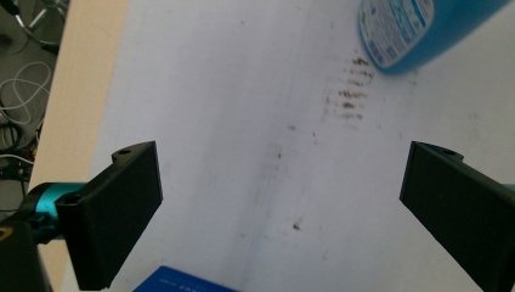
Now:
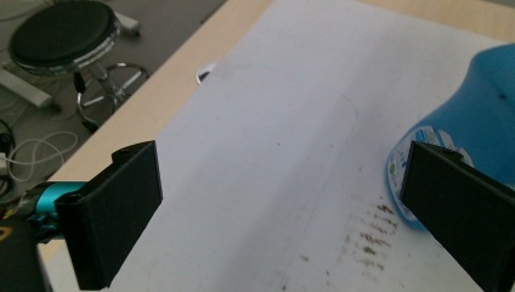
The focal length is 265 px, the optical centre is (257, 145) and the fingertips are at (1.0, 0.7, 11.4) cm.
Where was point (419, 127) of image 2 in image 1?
out of view
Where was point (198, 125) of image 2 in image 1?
[153, 26]
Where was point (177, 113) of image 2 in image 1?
[125, 19]
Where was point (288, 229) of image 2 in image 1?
[271, 107]
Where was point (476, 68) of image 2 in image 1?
out of view
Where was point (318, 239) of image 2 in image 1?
[301, 108]
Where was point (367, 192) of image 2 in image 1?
[341, 49]
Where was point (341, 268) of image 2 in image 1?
[325, 127]
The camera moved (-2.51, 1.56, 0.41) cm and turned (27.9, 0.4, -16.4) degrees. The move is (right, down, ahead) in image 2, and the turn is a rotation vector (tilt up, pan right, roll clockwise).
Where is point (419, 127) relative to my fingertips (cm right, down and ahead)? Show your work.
In image 1: out of view, so can't triangulate
Estimated depth ~ 22.1 cm
Right of the camera ~ 13.7 cm
Down from the camera ~ -1.6 cm
From the fingertips = (right, down, depth) - fingertips = (13.7, -1.6, 22.1) - (1.0, 0.7, 11.4) = (12.7, -2.3, 10.7) cm
Would the fingertips close on that exact spot? no
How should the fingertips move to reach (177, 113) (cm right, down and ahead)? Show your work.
In image 1: (125, 19)
Lens distortion: small
Corrected for the turn = (125, 19) rotated by (-27.9, -0.4, 16.4) degrees = (158, 127)
Shift in x = 158 - 177 = -19 px
Pixels from centre = 158 - 257 = -99 px
Depth = (focal length * move right - pixels from centre * move ahead) / shift = (265 * (-2.51) - (-99) * 0.41) / (-19) = (-665.15 - (-40.59)) / (-19) = -624.56 / (-19) = 32.9 cm
Right of the camera = (x - centre x) * depth / focal length = (177 - 257) * 32.9 / 265 = -9.9 cm
Down from the camera = (y - centre y) * depth / focal length = (113 - 145) * 32.9 / 265 = -4.0 cm
From the fingertips = (right, down, depth) - fingertips = (-9.9, -4.0, 32.9) - (1.0, 0.7, 11.4) = (-10.9, -4.7, 21.5) cm
Would the fingertips close on that exact spot? no
